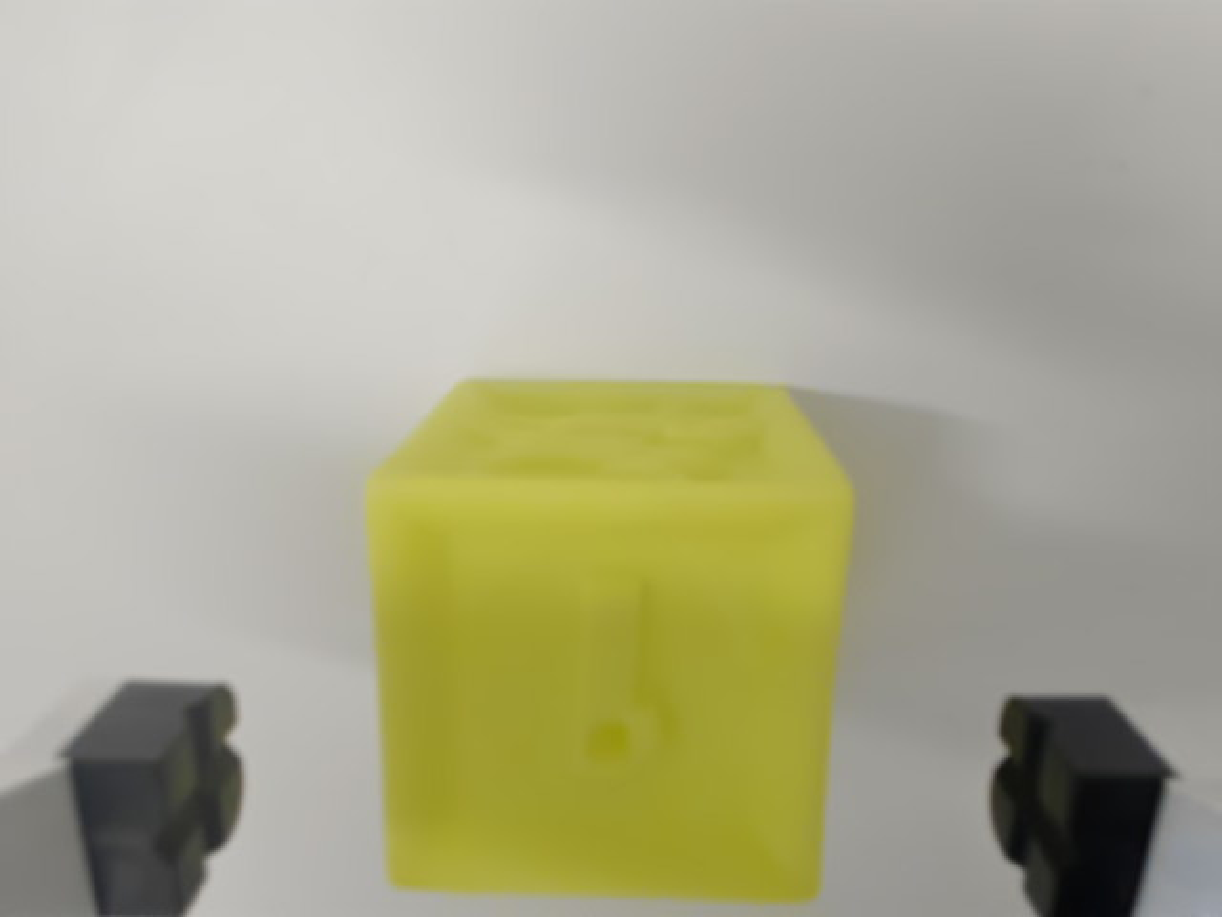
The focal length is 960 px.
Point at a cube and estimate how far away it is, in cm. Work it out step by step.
Pixel: (608, 562)
Opposite edges: (376, 631), (834, 645)
Span in pixels = √((834 − 376)² + (645 − 631)²) = 458 px
True span ≈ 5.5 cm
Distance from the camera = focal length × true span ÷ span in pixels = 960 × 5.5 ÷ 458 = 11.5 cm
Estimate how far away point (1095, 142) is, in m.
0.146
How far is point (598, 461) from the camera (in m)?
0.122
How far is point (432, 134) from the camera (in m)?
0.146
